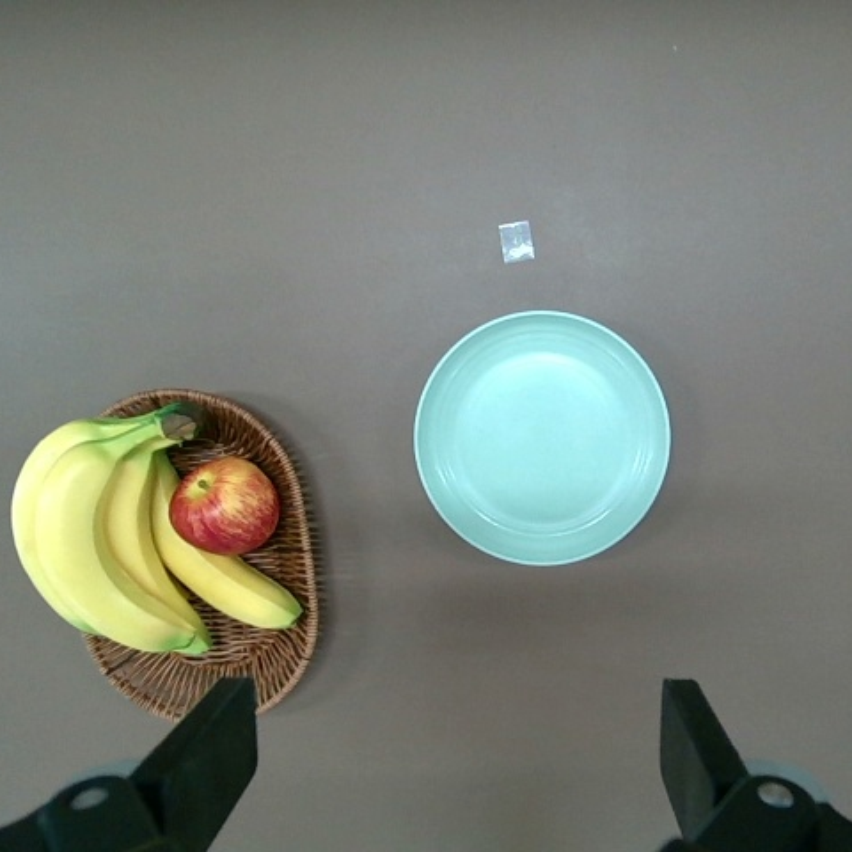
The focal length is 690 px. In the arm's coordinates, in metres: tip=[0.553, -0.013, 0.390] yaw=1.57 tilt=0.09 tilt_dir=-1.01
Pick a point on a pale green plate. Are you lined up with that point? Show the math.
Pale green plate: pixel (544, 439)
Spot straight below the gripper: (528, 445)
Offset right in the image: about 0.013 m
Offset up in the image: about 0.005 m
Image right, in the arm's axes = (cos(yaw), sin(yaw)) = (cos(1.57), sin(1.57)) = (0.001, 1.000)
Image up, in the arm's axes = (-sin(yaw), cos(yaw)) = (-1.000, 0.001)
Move = offset right * image right + offset up * image up = 0.013 * (0.001, 1.000) + 0.005 * (-1.000, 0.001) = (-0.005, 0.013) m
New position = tip + move = (0.553, -0.013) + (-0.005, 0.013) = (0.548, 0.000) m
Distance to move = sqrt((-0.005)^2 + 0.013^2) = 0.014 m
Lined up (within 0.02 m)? 0.014 < 0.02, so yes
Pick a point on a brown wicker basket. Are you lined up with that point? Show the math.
Brown wicker basket: pixel (277, 465)
Spot straight below the gripper: (528, 445)
Offset right in the image: about -0.196 m
Offset up in the image: about -0.011 m
Image right, in the arm's axes = (cos(yaw), sin(yaw)) = (cos(1.57), sin(1.57)) = (0.001, 1.000)
Image up, in the arm's axes = (-sin(yaw), cos(yaw)) = (-1.000, 0.001)
Move = offset right * image right + offset up * image up = -0.196 * (0.001, 1.000) + (-0.011) * (-1.000, 0.001) = (0.011, -0.196) m
New position = tip + move = (0.553, -0.013) + (0.011, -0.196) = (0.564, -0.209) m
Distance to move = sqrt(0.011^2 + (-0.196)^2) = 0.196 m
Lined up (within 0.02 m)? 0.196 >= 0.02, so no
